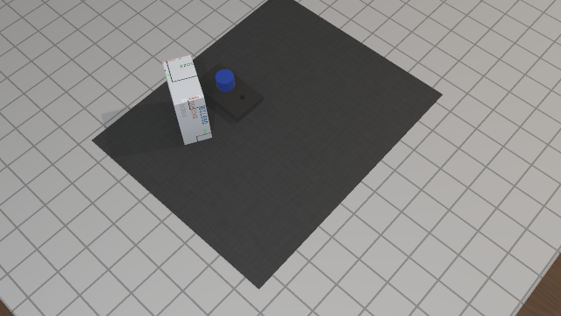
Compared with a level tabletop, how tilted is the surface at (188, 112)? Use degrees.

90

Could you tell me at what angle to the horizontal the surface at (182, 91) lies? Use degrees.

0

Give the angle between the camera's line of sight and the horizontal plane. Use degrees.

59

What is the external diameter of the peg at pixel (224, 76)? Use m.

0.02

